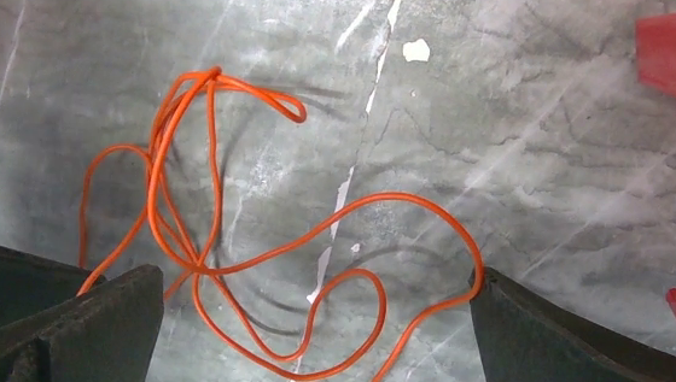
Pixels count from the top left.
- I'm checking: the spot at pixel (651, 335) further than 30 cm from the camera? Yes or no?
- No.
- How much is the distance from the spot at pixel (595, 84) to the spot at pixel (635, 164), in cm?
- 2.2 cm.
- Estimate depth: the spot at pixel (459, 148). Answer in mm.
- 145 mm.
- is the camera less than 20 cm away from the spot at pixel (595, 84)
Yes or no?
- Yes.
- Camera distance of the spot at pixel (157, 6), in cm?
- 16.4 cm.
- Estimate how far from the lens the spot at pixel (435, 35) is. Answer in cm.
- 13.9 cm.
